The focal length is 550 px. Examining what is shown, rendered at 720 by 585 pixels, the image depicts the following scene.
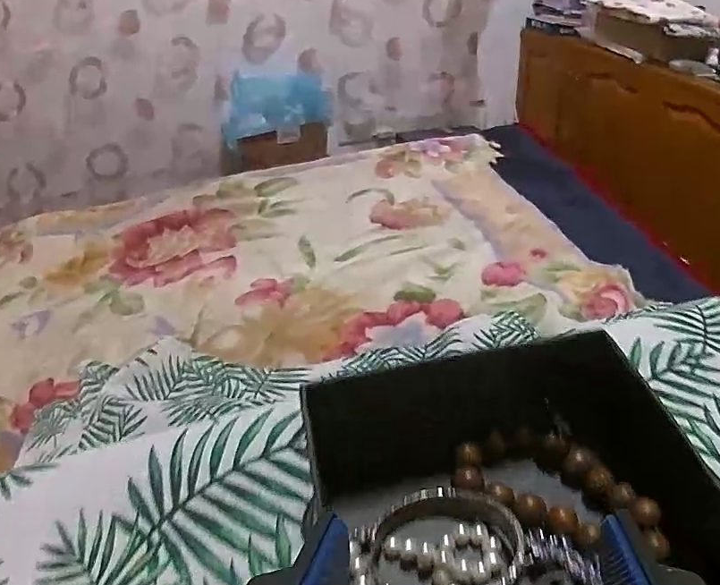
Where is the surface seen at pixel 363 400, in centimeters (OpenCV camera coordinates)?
(0.1, 4.0, 20.5)

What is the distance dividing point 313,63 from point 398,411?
1923 millimetres

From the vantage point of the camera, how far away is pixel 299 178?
1.261 m

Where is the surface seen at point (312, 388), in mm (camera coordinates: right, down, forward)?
(-18, 34, 199)

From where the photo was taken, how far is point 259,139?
1.780 m

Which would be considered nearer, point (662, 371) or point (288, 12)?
point (662, 371)

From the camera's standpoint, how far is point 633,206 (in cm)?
161.9

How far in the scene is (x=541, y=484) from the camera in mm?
216

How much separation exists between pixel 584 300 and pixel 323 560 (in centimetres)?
77.4

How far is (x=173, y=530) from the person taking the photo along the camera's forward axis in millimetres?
216

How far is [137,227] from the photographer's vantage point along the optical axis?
1136mm

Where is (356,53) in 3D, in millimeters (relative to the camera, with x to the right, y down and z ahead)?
(-49, -887, 1911)

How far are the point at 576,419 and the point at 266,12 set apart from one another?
1.920m

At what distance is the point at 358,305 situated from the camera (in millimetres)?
821

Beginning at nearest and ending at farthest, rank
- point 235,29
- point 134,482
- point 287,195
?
point 134,482, point 287,195, point 235,29

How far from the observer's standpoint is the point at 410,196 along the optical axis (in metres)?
1.154

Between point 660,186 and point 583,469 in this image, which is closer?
point 583,469

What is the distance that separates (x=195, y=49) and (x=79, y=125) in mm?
476

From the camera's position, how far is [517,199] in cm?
112.4

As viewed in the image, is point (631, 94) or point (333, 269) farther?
point (631, 94)

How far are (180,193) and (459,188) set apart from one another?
0.643m

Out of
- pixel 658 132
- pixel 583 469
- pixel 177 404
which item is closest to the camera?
pixel 583 469

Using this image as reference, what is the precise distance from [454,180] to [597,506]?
107.2cm
